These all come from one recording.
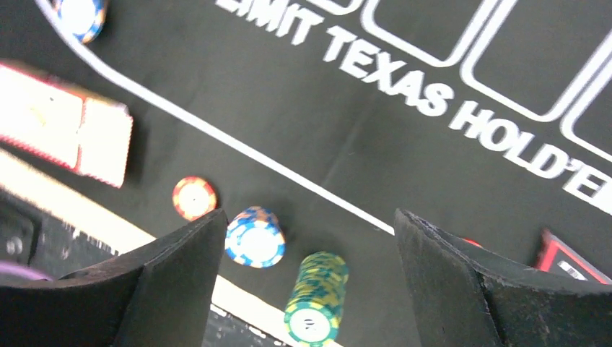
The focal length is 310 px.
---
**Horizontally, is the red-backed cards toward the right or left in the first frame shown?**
Left

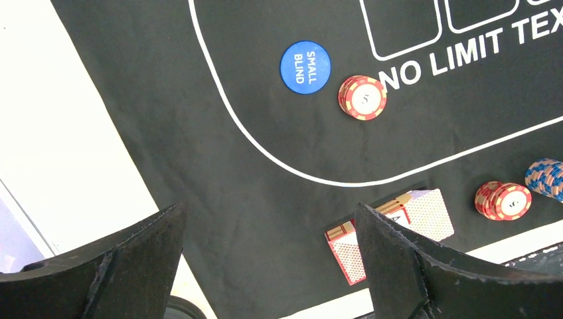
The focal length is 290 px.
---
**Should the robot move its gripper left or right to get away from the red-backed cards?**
Left

